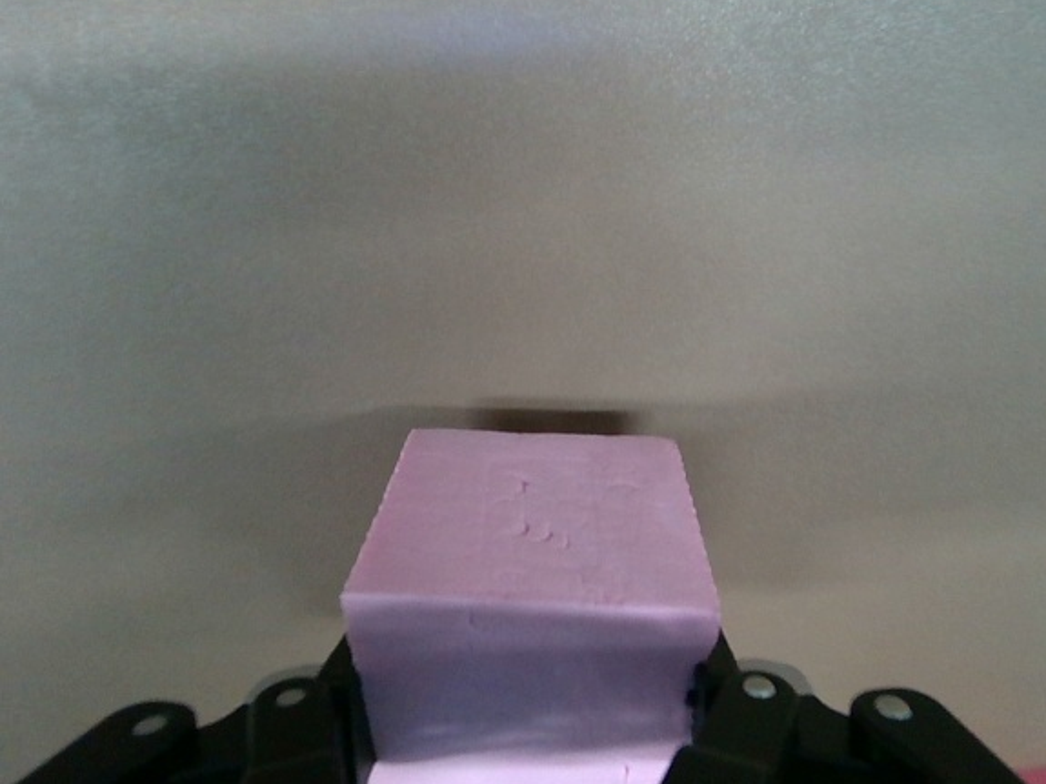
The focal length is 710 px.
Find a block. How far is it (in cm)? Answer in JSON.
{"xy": [532, 604], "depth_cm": 11.7}
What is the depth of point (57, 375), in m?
0.179
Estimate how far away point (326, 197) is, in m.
0.165
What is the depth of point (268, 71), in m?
0.154
